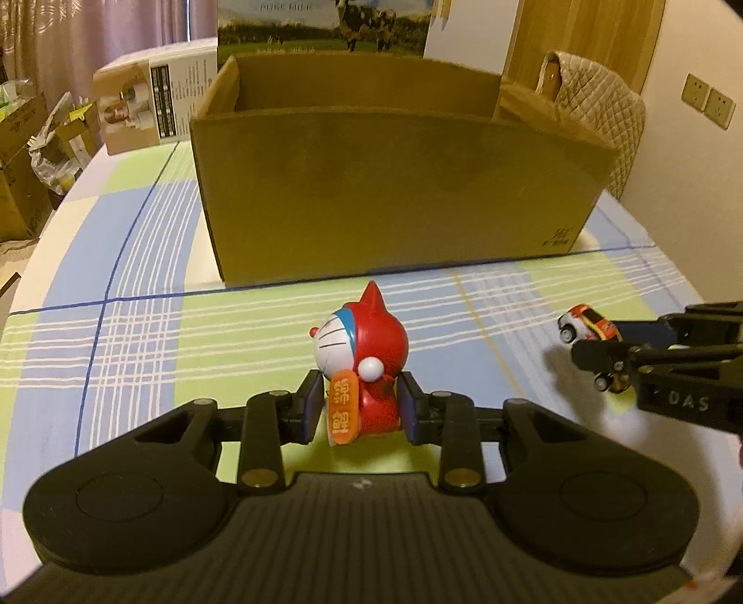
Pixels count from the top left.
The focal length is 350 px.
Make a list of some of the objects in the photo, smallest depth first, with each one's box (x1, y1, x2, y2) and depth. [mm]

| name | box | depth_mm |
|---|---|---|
| brown cardboard box | [191, 53, 615, 285] | 190 |
| brown cardboard box | [93, 38, 217, 155] | 341 |
| quilted beige chair | [537, 52, 646, 199] | 577 |

